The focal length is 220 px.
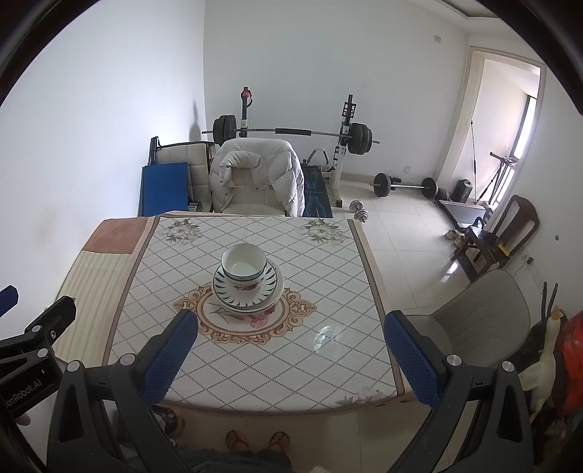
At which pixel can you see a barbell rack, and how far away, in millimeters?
(292,132), 1893 millimeters

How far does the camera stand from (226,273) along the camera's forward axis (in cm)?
53.5

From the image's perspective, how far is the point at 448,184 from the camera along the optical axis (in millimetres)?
2503

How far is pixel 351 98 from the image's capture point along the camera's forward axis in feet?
5.543

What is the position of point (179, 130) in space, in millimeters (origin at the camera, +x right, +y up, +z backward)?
(-916, 967, -1521)

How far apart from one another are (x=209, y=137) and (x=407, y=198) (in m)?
2.456

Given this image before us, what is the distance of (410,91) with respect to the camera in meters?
1.795

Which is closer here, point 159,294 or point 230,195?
point 159,294

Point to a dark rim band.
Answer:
[244, 263]

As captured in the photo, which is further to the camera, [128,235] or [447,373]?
[128,235]

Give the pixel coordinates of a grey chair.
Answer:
[480, 320]

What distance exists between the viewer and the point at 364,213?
1.994 m

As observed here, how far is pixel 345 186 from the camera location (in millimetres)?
2542

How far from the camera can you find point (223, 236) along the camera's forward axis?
30.92 inches

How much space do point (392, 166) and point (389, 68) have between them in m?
1.261

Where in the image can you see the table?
(328, 349)

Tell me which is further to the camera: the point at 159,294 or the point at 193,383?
the point at 159,294

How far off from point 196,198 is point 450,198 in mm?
3218

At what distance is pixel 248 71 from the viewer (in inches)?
68.02

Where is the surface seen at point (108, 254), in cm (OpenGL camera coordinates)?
(-71.7, -3.0, -67.3)

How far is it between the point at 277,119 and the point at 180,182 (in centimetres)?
142.6
